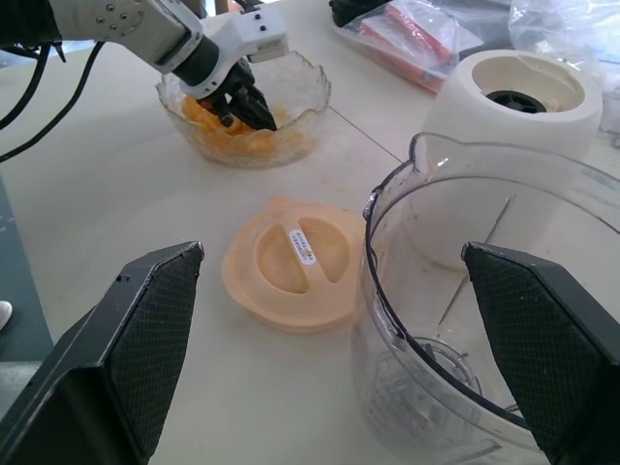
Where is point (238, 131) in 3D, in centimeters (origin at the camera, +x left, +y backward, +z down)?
(7.2, -41.3, -10.9)

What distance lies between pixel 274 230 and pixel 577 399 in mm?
292

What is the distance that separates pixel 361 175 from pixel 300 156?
0.073m

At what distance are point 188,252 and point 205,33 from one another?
2.118ft

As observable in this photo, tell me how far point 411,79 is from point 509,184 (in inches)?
15.44

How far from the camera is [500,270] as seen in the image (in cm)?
8.5

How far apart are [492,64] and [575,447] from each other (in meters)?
0.306

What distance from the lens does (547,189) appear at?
184mm

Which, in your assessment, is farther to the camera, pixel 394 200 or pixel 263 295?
pixel 263 295

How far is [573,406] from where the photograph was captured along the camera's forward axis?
62mm

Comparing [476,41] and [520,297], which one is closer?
[520,297]

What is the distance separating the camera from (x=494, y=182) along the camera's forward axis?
0.638ft

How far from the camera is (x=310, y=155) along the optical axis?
436mm

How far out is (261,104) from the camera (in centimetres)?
39.8

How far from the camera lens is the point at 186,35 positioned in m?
0.311

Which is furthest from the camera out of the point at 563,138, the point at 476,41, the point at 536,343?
the point at 476,41

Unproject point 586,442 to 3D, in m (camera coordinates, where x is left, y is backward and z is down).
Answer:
(-0.045, -0.060, 0.033)

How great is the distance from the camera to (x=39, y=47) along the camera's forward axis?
28.7cm

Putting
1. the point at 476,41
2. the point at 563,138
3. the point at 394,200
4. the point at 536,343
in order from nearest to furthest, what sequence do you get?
the point at 536,343 → the point at 394,200 → the point at 563,138 → the point at 476,41

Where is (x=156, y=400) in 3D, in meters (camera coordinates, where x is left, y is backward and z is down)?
(0.027, -0.070, 0.031)

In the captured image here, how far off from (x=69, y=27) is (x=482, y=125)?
296 millimetres

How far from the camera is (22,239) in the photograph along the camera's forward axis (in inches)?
14.15

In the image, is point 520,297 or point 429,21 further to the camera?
point 429,21
